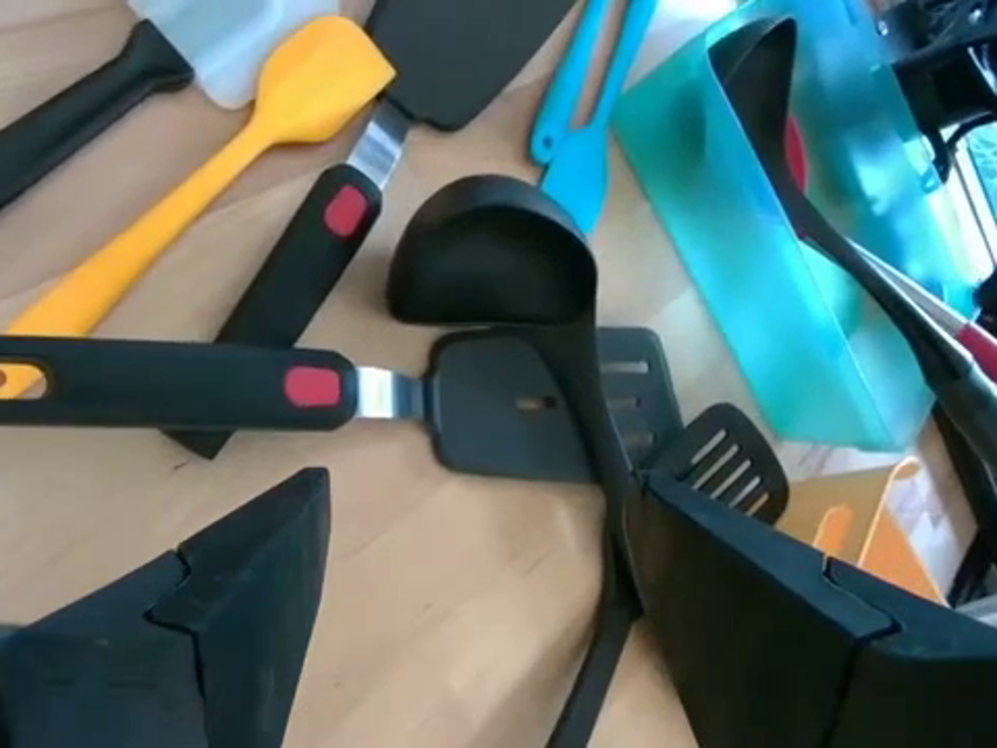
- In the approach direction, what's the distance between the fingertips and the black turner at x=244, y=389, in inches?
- 3.6 inches
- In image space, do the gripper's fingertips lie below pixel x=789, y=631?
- no
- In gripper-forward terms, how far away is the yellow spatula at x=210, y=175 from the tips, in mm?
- 157 millimeters
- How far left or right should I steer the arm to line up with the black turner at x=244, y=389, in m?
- 0.061 meters left
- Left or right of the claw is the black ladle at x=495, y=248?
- right
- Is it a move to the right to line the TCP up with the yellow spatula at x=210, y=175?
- no
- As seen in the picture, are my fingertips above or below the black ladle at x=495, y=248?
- below
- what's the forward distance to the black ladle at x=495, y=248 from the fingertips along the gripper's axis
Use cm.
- 16.1 centimeters
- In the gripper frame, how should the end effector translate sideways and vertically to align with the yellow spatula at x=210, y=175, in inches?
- 3.3 inches left; 1.7 inches up
